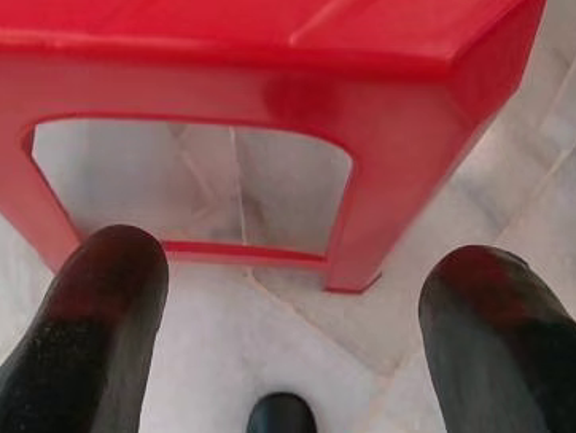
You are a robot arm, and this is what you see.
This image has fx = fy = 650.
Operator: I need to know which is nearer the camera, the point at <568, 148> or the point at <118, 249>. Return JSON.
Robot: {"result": "point at <118, 249>"}
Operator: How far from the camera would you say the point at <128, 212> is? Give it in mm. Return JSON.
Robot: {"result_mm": 661}
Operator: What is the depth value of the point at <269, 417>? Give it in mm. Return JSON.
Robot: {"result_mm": 612}
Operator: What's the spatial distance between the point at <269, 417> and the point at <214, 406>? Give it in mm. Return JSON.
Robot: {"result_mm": 59}
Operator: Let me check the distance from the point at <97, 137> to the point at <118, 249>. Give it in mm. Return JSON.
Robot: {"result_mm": 612}
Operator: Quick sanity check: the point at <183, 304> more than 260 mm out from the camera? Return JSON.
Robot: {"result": true}
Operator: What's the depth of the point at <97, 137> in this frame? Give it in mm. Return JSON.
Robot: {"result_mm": 672}
